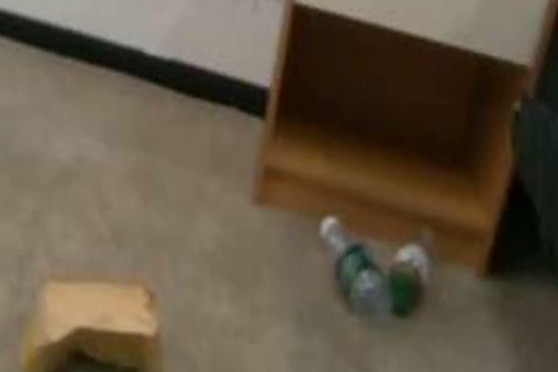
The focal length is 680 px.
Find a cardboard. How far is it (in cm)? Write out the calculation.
Pixel: (90, 327)
Endpoints: (26, 333), (160, 334)
Size in the image = √((160 − 26)² + (334 − 333)²) = 134 px
Actual size ≈ 14.9 cm
Depth = focal length × actual size / size in the image = 680 × 14.9 / 134 = 75.6 cm
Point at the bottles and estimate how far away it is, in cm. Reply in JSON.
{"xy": [376, 276], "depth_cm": 95.5}
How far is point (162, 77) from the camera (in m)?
1.461
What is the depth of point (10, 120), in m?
1.237
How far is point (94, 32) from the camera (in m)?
1.478
